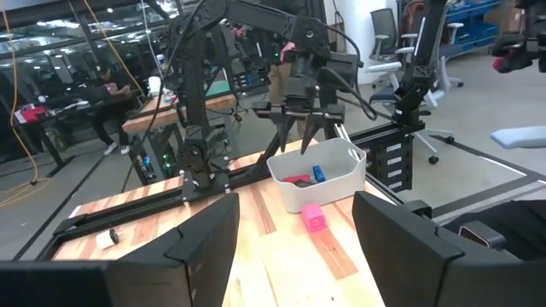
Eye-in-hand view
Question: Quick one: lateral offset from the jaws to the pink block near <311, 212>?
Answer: Right 2 in.

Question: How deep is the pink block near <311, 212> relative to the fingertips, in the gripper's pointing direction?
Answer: 14 in.

